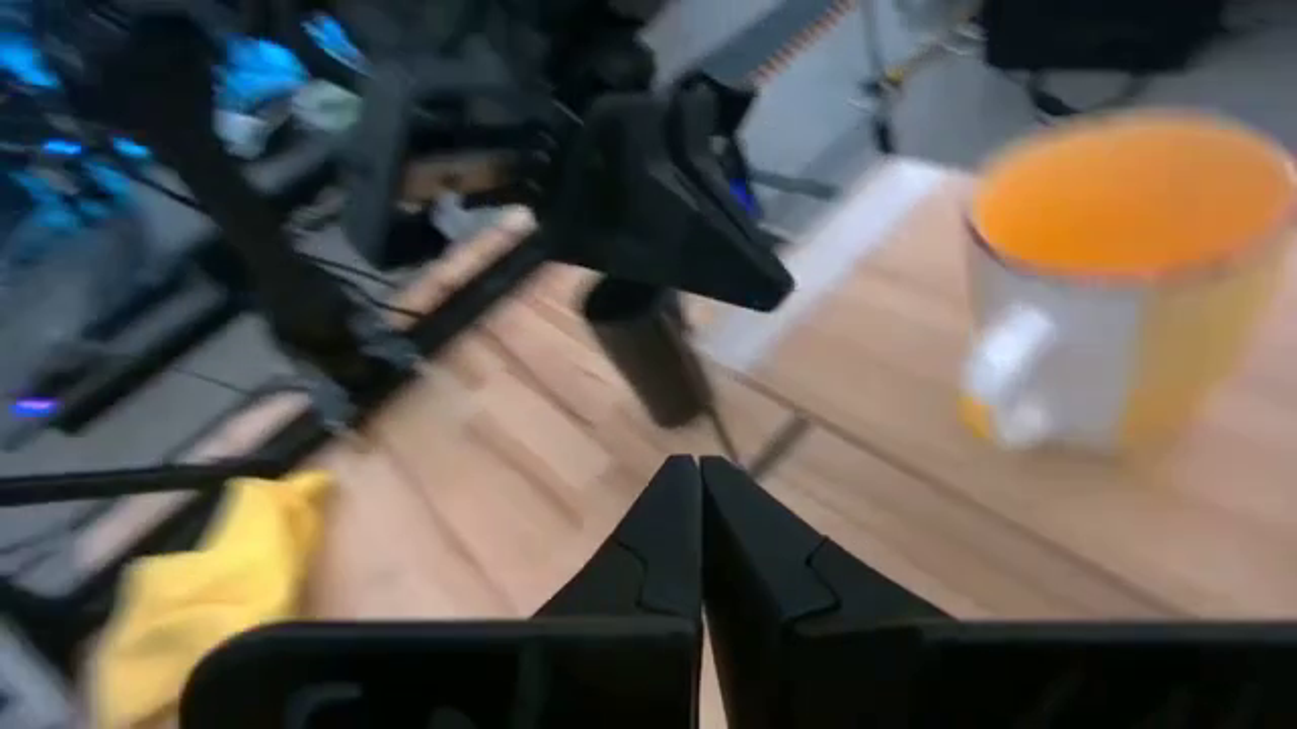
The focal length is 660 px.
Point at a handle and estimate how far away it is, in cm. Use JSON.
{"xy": [1020, 337], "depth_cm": 20.8}
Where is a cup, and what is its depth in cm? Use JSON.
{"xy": [1131, 209], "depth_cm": 22.9}
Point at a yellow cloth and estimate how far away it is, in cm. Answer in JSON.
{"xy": [205, 594], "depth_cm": 55.7}
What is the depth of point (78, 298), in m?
1.102
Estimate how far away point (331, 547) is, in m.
0.607
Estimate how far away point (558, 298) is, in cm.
75.6
